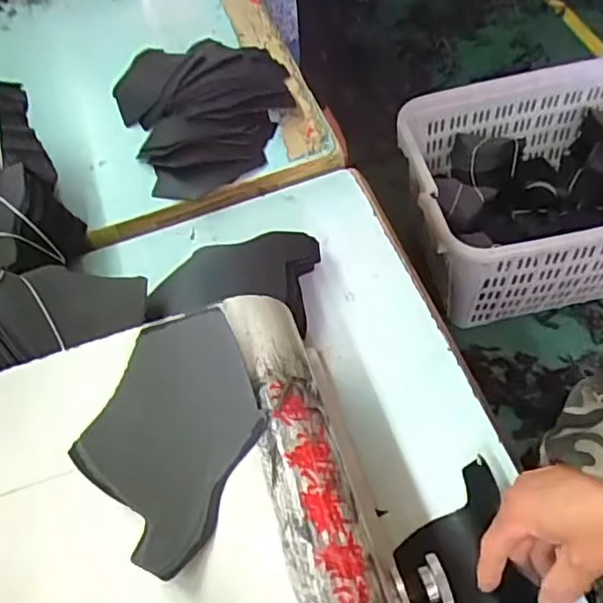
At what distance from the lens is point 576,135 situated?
1.529 metres

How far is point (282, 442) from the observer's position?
361mm

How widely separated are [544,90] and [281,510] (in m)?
1.400

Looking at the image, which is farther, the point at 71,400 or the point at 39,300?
the point at 39,300

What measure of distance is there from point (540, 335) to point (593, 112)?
59.2cm

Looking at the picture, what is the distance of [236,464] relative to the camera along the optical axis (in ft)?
1.169

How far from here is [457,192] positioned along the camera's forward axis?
52.98 inches

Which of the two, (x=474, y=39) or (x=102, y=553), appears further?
(x=474, y=39)

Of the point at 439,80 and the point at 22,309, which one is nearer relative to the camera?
the point at 22,309

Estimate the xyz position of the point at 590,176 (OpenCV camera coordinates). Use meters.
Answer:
(0.689, -0.299, 1.429)

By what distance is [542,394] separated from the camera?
4.341 feet

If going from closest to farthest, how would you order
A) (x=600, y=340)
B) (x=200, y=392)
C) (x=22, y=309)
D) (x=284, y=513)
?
(x=284, y=513) < (x=200, y=392) < (x=22, y=309) < (x=600, y=340)

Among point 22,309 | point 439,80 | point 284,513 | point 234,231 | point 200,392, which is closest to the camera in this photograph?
point 284,513

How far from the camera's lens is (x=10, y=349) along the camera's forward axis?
1.416 feet

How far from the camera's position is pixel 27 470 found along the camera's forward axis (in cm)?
36.9

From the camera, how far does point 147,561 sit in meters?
0.317

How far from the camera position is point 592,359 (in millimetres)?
1355

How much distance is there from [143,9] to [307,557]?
843 mm

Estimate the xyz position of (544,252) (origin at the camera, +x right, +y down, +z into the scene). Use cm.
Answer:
(47.3, -9.5, 116.4)

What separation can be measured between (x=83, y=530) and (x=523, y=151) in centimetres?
143.9

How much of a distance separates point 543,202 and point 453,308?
1.115 feet

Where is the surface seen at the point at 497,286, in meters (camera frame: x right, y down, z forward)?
(0.414, -0.032, 1.261)

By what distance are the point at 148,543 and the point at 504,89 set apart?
142.7 centimetres
